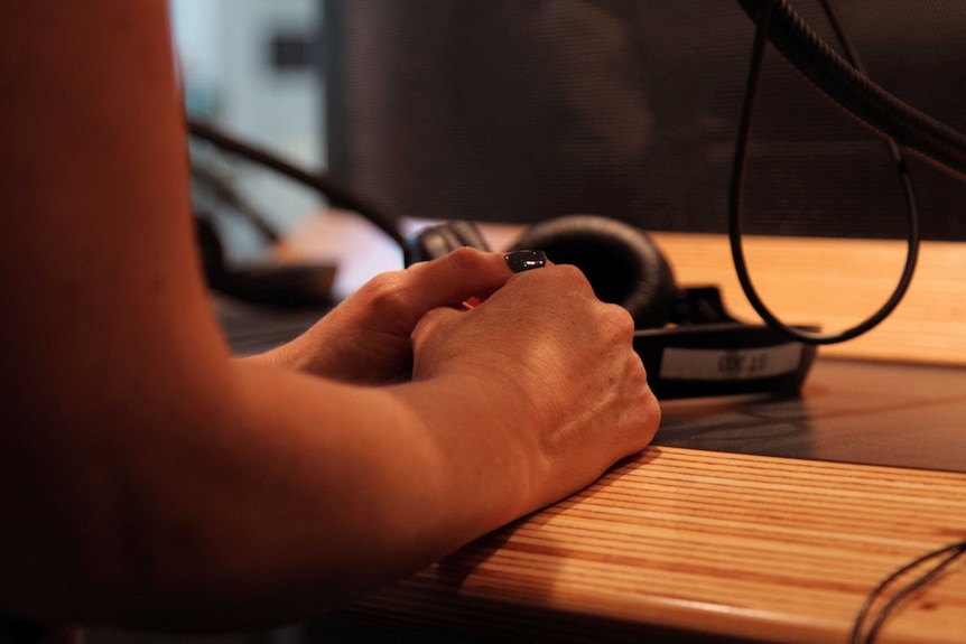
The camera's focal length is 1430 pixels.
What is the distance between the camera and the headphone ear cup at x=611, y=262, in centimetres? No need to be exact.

About 68 cm.

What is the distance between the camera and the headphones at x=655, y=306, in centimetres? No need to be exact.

About 66 cm.

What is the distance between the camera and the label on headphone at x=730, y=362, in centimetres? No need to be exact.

About 65 cm.

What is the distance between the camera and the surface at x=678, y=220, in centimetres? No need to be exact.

About 87 cm.

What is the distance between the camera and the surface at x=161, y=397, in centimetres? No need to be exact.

About 43 cm.

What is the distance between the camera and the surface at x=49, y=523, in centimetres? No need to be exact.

About 43 cm.

